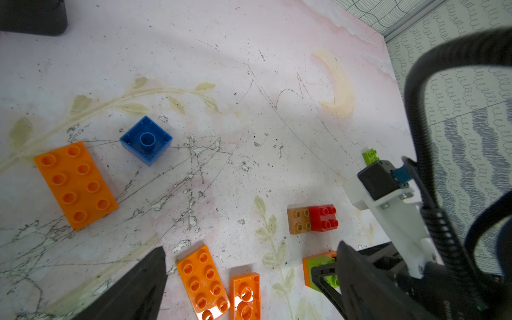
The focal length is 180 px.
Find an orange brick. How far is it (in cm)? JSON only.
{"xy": [70, 172], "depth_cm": 14.7}
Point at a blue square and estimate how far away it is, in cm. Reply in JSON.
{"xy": [146, 140], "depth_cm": 17.5}
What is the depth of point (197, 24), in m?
0.26
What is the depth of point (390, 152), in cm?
44.4
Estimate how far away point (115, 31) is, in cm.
20.0
